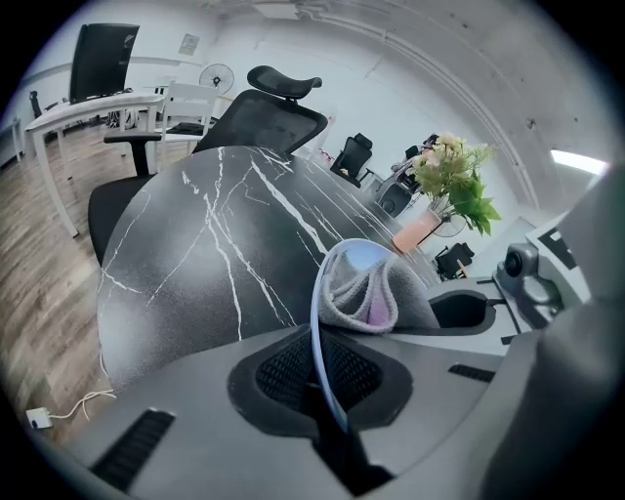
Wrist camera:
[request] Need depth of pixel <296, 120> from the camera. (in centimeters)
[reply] about 49.6 centimetres
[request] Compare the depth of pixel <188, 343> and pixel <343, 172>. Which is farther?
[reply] pixel <343, 172>
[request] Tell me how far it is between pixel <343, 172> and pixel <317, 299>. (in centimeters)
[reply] about 246.4 centimetres
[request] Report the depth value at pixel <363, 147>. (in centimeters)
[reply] about 206.5 centimetres
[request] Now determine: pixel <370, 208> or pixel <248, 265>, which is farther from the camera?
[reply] pixel <370, 208>
